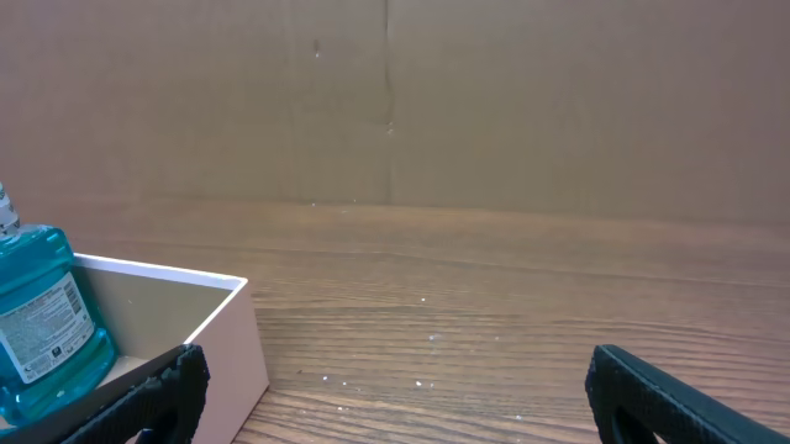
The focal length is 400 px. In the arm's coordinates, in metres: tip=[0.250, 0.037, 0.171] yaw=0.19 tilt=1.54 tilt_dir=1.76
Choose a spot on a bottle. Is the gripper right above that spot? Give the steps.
Bottle: at (45, 322)
Going straight down, the gripper lands: below the picture
Error right in the picture: about -0.243 m
Error up in the picture: about 0.145 m
Picture right, in the arm's axes = (cos(yaw), sin(yaw)) = (cos(0.19), sin(0.19)) = (0.982, 0.189)
Picture up, in the arm's axes = (-sin(yaw), cos(yaw)) = (-0.189, 0.982)
Move = error right * picture right + error up * picture up = -0.243 * (0.982, 0.189) + 0.145 * (-0.189, 0.982) = (-0.266, 0.096) m
Target = tip + move = (0.250, 0.037) + (-0.266, 0.096) = (-0.016, 0.133) m
Distance to move = sqrt((-0.266)^2 + 0.096^2) = 0.283 m
Lined up (within 0.02 m)? 0.283 >= 0.02, so no
